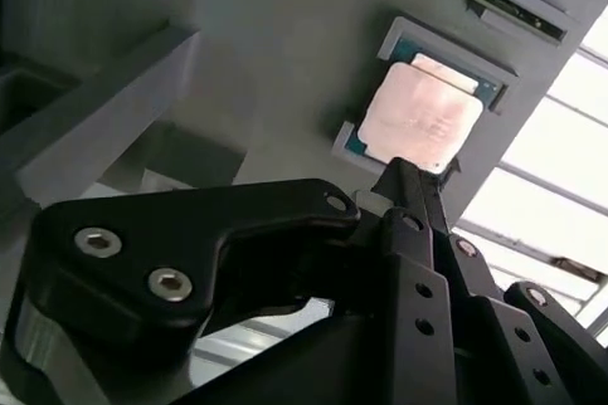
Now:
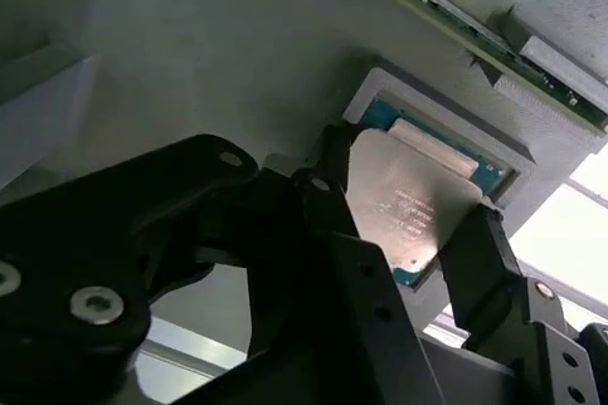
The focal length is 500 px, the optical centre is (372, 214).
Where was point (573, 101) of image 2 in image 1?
[538, 23]
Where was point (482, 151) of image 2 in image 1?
[480, 72]
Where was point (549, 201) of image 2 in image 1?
[537, 113]
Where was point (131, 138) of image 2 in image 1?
[226, 90]
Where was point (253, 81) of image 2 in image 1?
[312, 37]
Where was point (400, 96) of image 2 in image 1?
[418, 36]
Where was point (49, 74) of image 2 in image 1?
[178, 41]
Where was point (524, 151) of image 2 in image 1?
[510, 69]
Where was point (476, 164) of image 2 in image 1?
[476, 83]
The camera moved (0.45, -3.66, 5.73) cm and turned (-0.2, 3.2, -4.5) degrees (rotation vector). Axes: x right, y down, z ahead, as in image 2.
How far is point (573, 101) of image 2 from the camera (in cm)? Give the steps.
Match in image 1: (538, 23)
Lens distortion: small
Without the rotation = (538, 23) rotated by (0.2, -3.2, 4.5) degrees = (522, 37)
Disparity in y = 37 - 101 = -64 px
Pixels from centre = 37 - 214 = -177 px
Depth = (focal length * move down - pixels from centre * move ahead) / disparity = (500 * (-3.66) - (-177) * 5.73) / (-64) = (-1830 - (-1014.21)) / (-64) = -815.79 / (-64) = 12.7 cm
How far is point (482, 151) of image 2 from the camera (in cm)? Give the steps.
Match in image 1: (480, 72)
Lens distortion: small
Without the rotation = (480, 72) rotated by (0.2, -3.2, 4.5) degrees = (462, 79)
Disparity in y = 79 - 151 = -72 px
Pixels from centre = 79 - 214 = -135 px
Depth = (focal length * move down - pixels from centre * move ahead) / disparity = (500 * (-3.66) - (-135) * 5.73) / (-72) = (-1830 - (-773.55)) / (-72) = -1056.45 / (-72) = 14.7 cm
